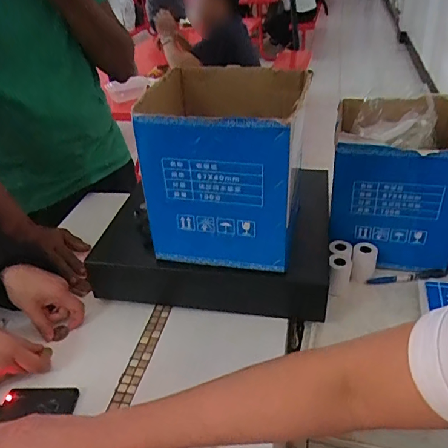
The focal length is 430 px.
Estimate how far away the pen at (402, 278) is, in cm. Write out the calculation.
Edge pixels: (366, 281), (447, 272)
Real size across the view ≈ 13.3 cm
Size in pixels = √((447 - 366)² + (281 - 272)²) = 81 px
Distance = focal length · real size / size in pixels = 430 · 13.3 / 81 = 70.6 cm
